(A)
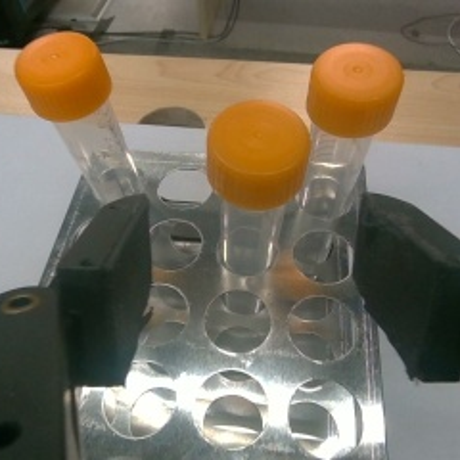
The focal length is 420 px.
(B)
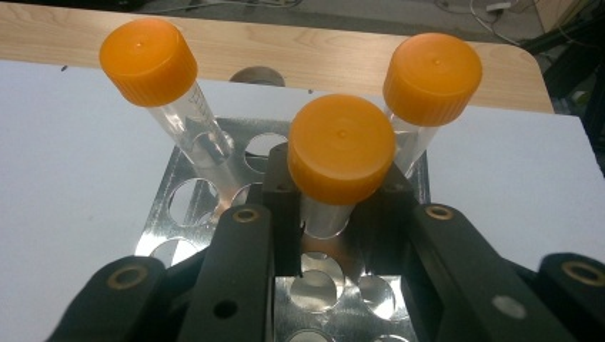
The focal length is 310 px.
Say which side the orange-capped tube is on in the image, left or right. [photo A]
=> right
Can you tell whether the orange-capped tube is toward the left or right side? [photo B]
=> right
